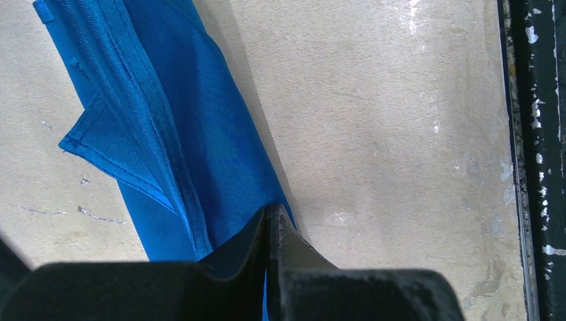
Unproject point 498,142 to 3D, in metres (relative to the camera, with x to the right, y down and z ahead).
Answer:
(0.104, -0.010, 0.140)

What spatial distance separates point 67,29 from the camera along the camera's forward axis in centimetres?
13.4

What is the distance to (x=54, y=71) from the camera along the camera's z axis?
0.153 m

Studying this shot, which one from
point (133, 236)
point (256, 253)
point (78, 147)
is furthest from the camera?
point (133, 236)

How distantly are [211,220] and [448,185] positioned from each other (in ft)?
0.417

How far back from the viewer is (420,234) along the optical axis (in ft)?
0.516

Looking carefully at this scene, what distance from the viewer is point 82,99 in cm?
15.3

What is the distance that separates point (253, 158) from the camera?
146 millimetres

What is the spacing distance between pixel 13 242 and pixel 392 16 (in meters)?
0.265

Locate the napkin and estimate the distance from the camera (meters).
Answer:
(167, 134), 0.139 meters

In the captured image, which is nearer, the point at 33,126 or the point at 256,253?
the point at 256,253

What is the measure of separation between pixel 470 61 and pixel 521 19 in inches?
0.96

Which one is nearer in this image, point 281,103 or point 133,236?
point 281,103

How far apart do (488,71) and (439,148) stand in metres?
0.040

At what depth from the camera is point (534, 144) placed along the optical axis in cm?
13.7

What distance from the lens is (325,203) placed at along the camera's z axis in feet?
0.519

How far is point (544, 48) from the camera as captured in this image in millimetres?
125

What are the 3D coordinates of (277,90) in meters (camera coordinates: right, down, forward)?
(-0.005, -0.036, 0.144)
